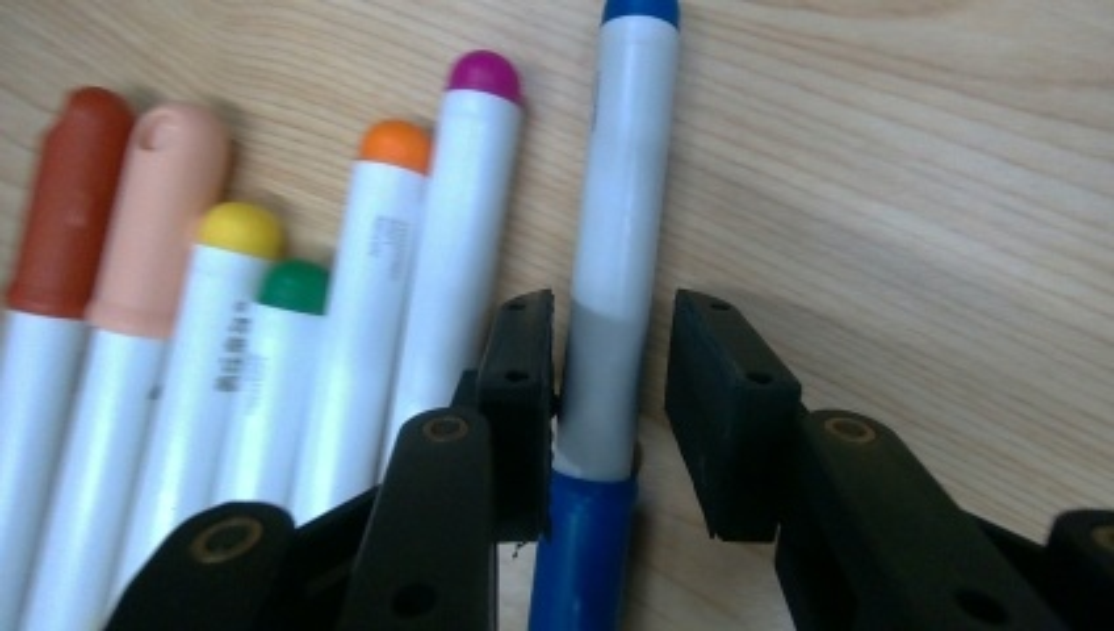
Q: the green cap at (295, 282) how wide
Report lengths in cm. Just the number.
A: 1.2
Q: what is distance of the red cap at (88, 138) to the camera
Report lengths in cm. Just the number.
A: 11.3
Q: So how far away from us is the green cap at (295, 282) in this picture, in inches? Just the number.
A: 4.3
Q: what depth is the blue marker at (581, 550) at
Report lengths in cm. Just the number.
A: 10.0
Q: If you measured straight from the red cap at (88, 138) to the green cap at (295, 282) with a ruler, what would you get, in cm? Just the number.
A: 5.2
